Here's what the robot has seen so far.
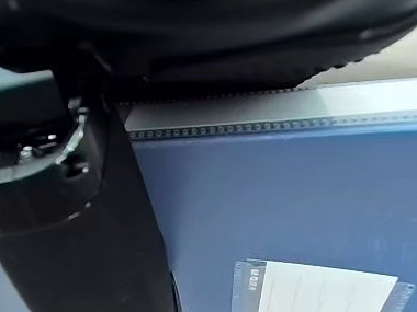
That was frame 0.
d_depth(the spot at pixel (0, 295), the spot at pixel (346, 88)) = 2.0 inches
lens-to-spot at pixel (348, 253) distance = 3.5 inches
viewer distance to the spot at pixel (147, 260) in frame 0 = 2.7 inches
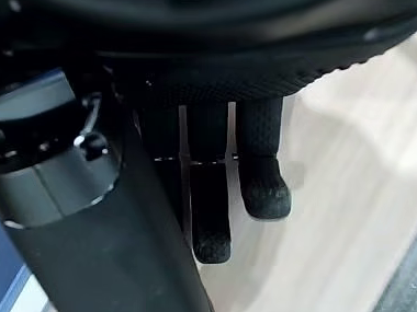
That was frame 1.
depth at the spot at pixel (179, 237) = 2.9 inches
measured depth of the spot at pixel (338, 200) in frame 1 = 5.4 inches
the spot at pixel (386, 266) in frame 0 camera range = 3.6 inches
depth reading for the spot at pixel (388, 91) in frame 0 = 3.1 inches
